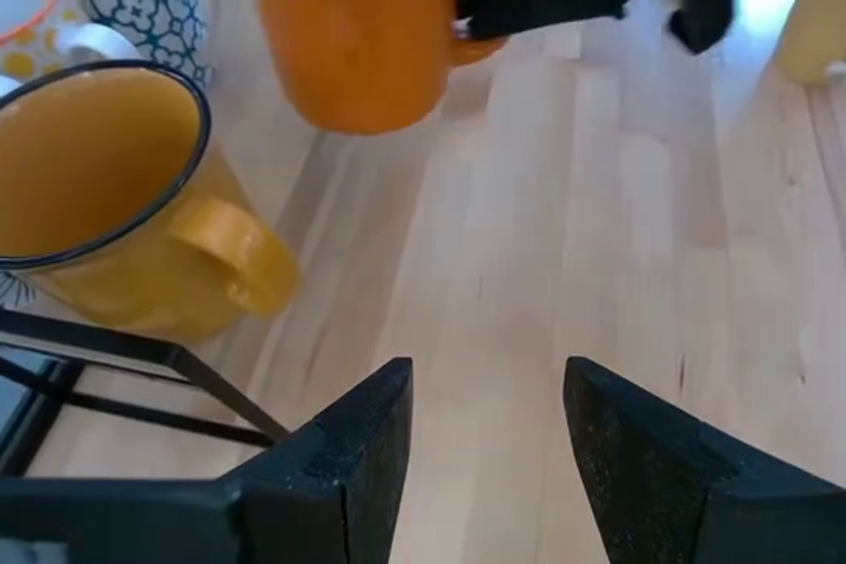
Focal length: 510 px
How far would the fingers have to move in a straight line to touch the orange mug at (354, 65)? About 198 mm from the orange mug at (354, 65).
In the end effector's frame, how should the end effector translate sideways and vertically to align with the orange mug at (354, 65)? It's 53 mm to the left and 74 mm up.
